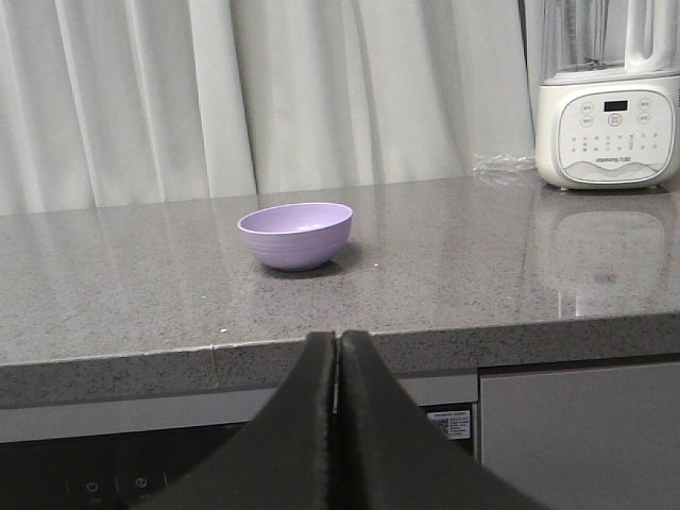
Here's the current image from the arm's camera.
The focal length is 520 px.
camera-to-point <65, 113> distance ... 1022 mm
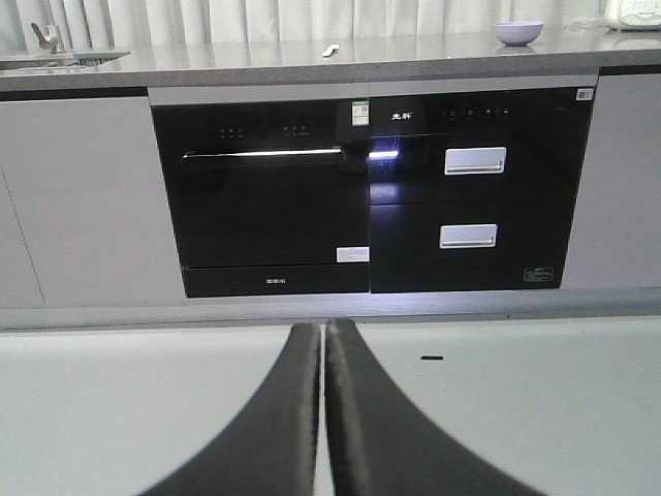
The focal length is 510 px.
camera-to-point <180, 154> distance ... 1416 mm
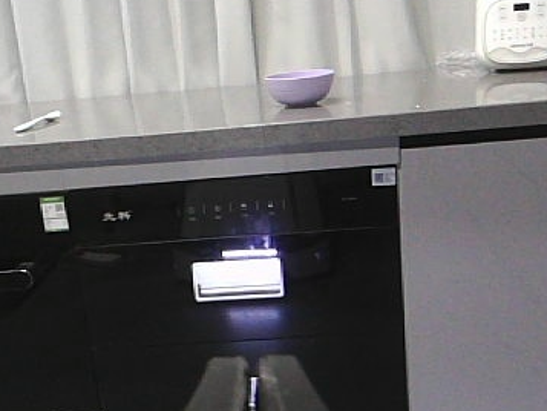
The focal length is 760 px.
camera-to-point <213, 28> distance ... 1877 mm
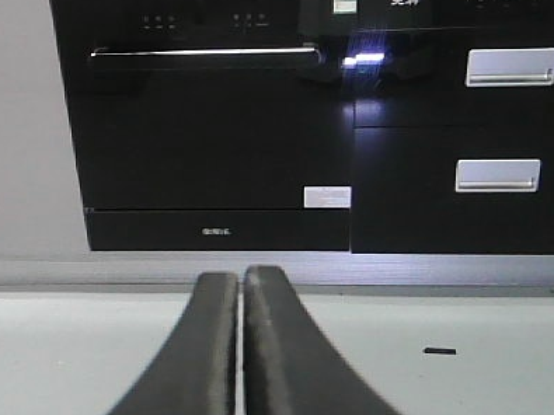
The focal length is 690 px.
camera-to-point <397, 93> distance ... 1360 mm
